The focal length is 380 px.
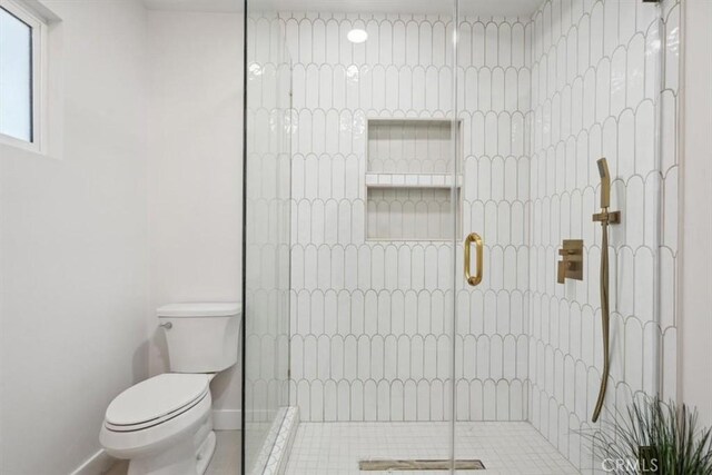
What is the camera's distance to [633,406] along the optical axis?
4.01 ft

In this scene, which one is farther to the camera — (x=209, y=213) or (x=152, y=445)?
(x=209, y=213)

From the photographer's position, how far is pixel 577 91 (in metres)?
1.28

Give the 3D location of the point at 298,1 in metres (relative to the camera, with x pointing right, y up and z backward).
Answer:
(-0.24, 1.00, -1.59)

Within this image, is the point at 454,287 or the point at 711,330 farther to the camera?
the point at 454,287

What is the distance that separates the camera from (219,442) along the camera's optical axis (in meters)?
2.07

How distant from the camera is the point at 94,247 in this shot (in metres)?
1.78

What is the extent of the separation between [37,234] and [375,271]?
1332 mm

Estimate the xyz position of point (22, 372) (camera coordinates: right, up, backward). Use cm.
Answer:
(-123, -50, -139)

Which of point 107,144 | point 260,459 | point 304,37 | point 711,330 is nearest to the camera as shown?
point 711,330

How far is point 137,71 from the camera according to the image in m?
2.12

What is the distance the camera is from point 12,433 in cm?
134

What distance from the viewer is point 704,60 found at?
3.61 feet

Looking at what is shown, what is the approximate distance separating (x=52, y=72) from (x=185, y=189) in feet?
2.59

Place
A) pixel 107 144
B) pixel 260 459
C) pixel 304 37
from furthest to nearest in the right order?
pixel 107 144, pixel 304 37, pixel 260 459

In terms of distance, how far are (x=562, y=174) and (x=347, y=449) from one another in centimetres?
131

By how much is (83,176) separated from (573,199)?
2.05m

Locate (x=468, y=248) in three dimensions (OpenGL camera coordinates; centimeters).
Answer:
(43, -4, -143)

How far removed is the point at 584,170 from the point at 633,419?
32.6 inches

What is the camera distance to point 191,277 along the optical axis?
220 centimetres

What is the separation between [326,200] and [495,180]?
2.24 feet

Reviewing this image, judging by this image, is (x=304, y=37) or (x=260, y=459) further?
(x=304, y=37)

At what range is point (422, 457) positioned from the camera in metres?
1.45
